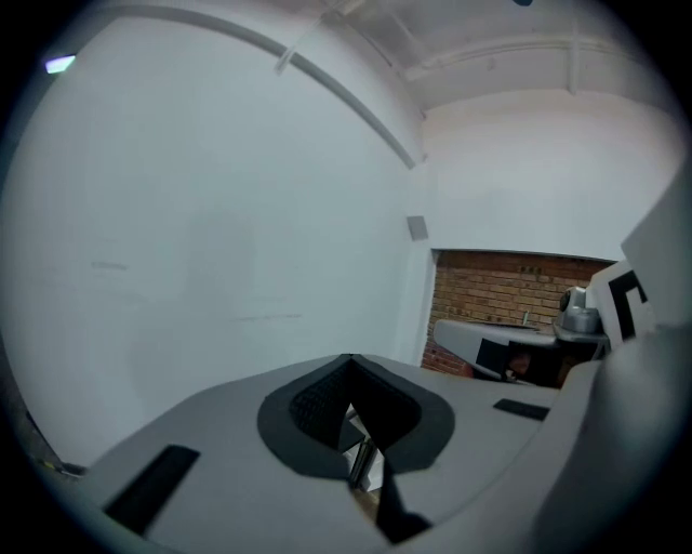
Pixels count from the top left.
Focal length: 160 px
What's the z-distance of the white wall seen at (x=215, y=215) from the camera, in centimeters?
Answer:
41.6 cm
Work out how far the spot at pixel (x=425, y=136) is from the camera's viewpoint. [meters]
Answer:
1.263 m
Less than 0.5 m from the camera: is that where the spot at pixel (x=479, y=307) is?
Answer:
No
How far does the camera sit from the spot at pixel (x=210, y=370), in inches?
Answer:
16.7 in
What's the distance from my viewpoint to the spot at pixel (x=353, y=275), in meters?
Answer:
0.868 m
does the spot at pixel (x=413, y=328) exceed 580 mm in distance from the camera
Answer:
Yes
